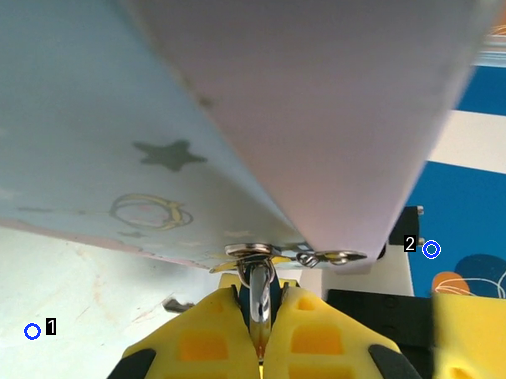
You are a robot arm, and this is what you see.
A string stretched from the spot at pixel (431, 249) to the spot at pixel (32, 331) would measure 0.641 m.
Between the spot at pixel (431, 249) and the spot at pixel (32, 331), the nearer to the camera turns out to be the spot at pixel (32, 331).
